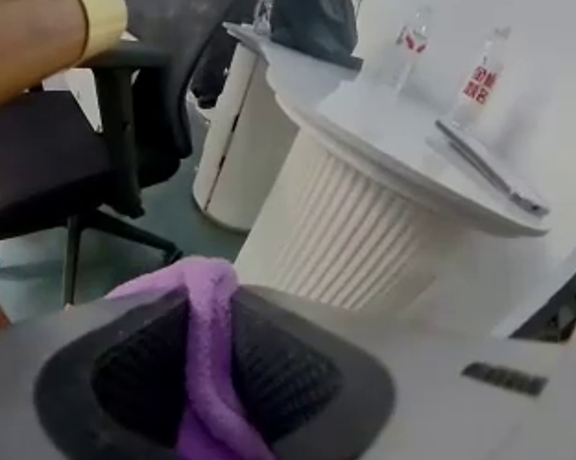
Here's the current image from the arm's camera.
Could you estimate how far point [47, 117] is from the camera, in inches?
approximately 18.6 inches
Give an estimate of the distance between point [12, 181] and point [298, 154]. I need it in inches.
approximately 19.4 inches
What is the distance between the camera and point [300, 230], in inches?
approximately 14.0 inches
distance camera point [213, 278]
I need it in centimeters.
approximately 10.8 centimeters
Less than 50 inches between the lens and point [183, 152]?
yes
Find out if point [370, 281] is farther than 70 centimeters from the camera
no
